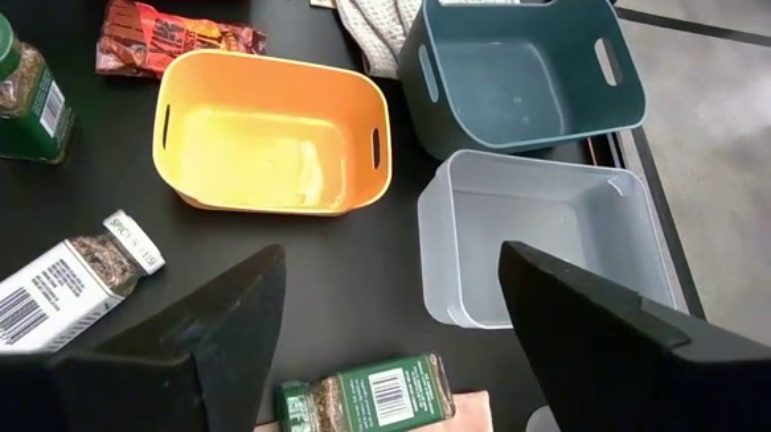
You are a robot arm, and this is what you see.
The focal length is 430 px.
In the approach direction, what's the distance between the fingertips and the teal bin at <521, 69> in mm? No need to be exact.

370

How far ahead along the tool axis is the yellow-orange bin at <271, 135> from the TCP in mm? No need to be exact.

243

Test item: indicate whether the teal bin at <521, 69> is located left or right of the gripper.

right

Looking at the gripper, is the yellow-orange bin at <271, 135> off to its left or its right?

left

What's the camera depth reading for the green-labelled jar at <368, 393> in mm? No need to be exact.

262

